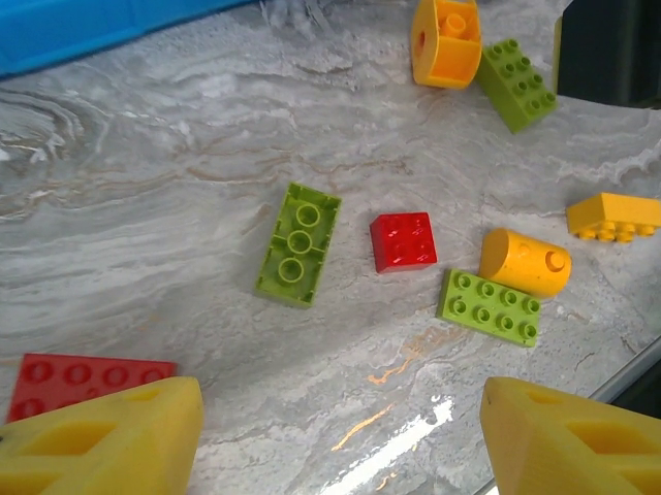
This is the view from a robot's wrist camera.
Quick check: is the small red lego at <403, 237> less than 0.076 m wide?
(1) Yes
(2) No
1
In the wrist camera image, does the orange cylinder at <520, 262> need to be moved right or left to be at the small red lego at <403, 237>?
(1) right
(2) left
2
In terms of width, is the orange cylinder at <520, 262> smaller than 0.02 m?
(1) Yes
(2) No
2
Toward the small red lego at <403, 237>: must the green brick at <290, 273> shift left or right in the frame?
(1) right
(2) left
1
